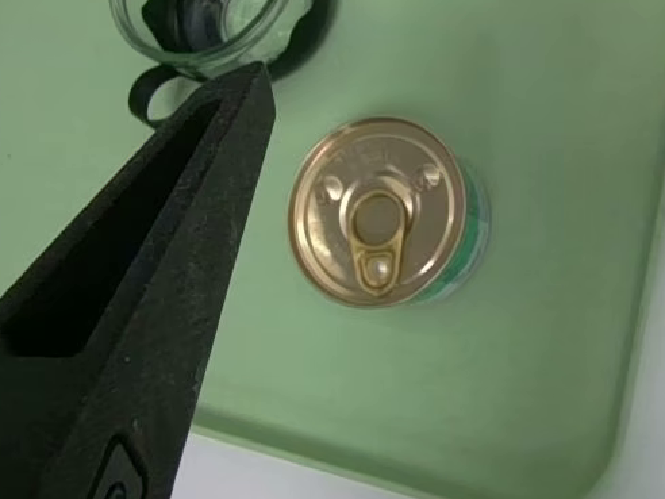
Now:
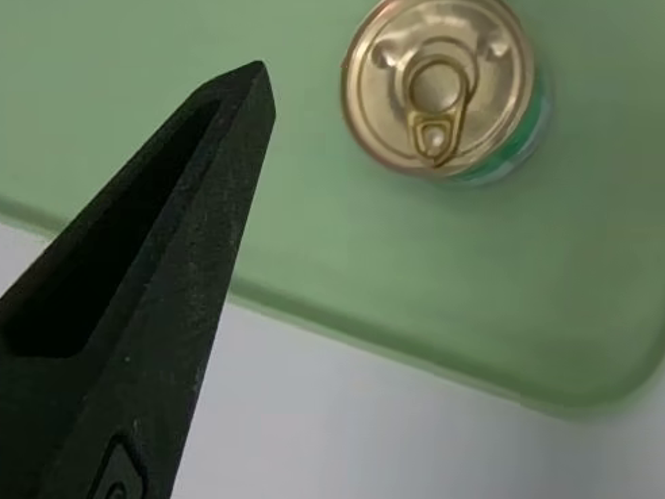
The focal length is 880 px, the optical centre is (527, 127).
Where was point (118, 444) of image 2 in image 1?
on the gripper
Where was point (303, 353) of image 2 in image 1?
[271, 479]
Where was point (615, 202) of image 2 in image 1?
[556, 312]
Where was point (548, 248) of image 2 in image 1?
[496, 361]
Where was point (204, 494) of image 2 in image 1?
out of view
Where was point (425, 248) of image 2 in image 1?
[380, 368]
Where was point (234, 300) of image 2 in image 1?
[203, 431]
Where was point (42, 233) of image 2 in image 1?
hidden
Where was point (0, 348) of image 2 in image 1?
on the gripper
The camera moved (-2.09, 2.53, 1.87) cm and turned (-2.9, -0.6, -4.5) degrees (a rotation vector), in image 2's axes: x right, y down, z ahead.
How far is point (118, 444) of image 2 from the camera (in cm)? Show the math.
Same point in image 1: it moves with the camera, so can't triangulate
Depth ≈ 7.3 cm
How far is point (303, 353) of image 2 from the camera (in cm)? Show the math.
Same point in image 1: (271, 479)
Lens distortion: small
Without the rotation = (271, 479) rotated by (2.9, 0.6, 4.5) degrees = (261, 407)
Disparity in y = 407 − 353 = 54 px
Pixels from centre = 407 − 127 = 280 px
Depth = (focal length × move down − pixels from centre × move ahead) / disparity = (880 × 2.53 − 280 × 1.87) / 54 = (2226.4 − 523.6) / 54 = 1702.8 / 54 = 31.5 cm
